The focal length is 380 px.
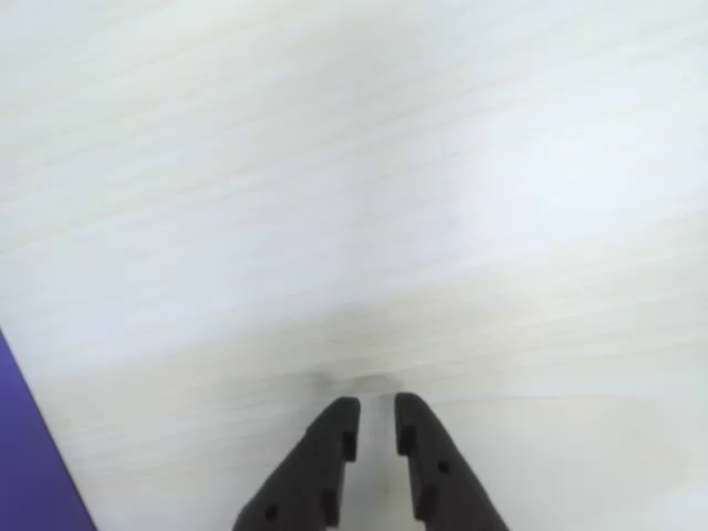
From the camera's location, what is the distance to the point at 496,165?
0.410ft

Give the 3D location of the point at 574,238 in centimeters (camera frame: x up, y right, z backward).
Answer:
(1.6, 7.9, -12.2)

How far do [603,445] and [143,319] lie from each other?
0.16 meters

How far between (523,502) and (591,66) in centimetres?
14.0

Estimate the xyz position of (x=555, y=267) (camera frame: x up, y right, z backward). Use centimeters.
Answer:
(0.7, 7.4, -12.3)

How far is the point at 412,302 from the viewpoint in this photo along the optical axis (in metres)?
0.13

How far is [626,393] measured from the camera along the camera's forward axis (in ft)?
0.40

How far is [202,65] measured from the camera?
0.14 metres

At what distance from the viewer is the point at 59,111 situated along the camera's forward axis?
149 mm

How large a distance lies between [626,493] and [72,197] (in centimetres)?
22.0

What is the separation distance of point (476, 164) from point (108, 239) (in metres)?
0.14

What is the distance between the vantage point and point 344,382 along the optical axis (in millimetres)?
132

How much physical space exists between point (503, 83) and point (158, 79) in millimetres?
121

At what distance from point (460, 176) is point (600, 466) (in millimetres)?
103

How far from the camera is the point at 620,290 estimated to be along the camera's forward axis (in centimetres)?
12.0

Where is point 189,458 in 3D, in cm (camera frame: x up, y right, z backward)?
(-6.2, -4.9, -14.2)

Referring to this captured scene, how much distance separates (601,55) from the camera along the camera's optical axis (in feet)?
0.39

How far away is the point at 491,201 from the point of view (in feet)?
0.41
